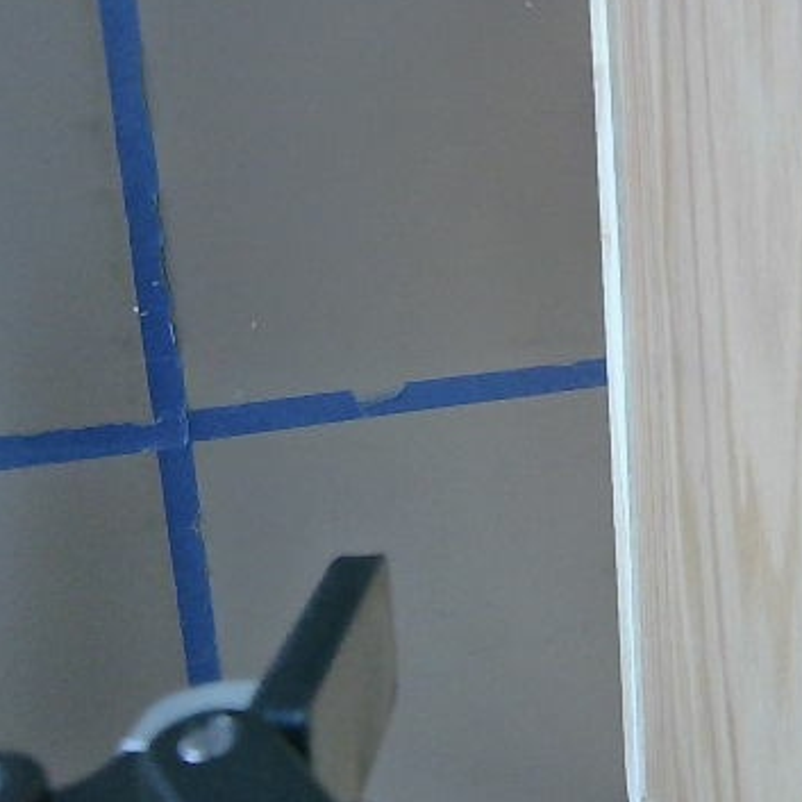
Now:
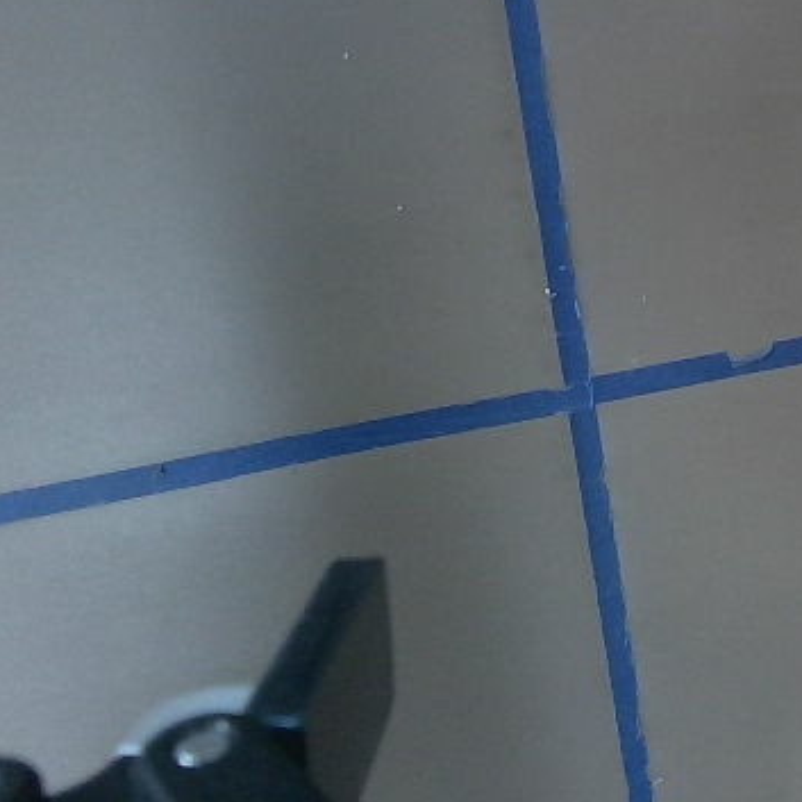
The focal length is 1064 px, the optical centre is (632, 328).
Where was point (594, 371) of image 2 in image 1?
[190, 404]
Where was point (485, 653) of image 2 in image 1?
[43, 730]
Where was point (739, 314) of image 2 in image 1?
[366, 350]
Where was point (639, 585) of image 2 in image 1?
[239, 652]
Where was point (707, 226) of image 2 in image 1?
[331, 249]
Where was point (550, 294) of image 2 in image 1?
[141, 313]
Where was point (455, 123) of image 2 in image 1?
[30, 112]
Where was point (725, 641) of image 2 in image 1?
hidden
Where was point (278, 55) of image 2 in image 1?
out of view
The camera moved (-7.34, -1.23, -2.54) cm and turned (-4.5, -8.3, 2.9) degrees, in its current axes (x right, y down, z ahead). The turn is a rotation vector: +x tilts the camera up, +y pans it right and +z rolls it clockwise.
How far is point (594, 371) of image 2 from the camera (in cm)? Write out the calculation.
In image 1: (190, 404)
Lens distortion: small
Without the rotation = (190, 404) rotated by (4.5, 8.3, -2.9) degrees = (365, 336)
Shift in x = 365 - 594 = -229 px
Pixels from centre = 365 - 632 = -267 px
Depth = (focal length * move right - pixels from centre * move ahead) / shift = (1064 * (-7.34) - (-267) * (-2.54)) / (-229) = (-7809.76 - 678.18) / (-229) = -8487.94 / (-229) = 37.1 cm
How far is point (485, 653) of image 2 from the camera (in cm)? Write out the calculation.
In image 1: (43, 730)
Lens distortion: small
Without the rotation = (43, 730) rotated by (4.5, 8.3, -2.9) degrees = (259, 638)
Shift in x = 259 - 485 = -226 px
Pixels from centre = 259 - 632 = -373 px
Depth = (focal length * move right - pixels from centre * move ahead) / shift = (1064 * (-7.34) - (-373) * (-2.54)) / (-226) = (-7809.76 - 947.42) / (-226) = -8757.18 / (-226) = 38.7 cm
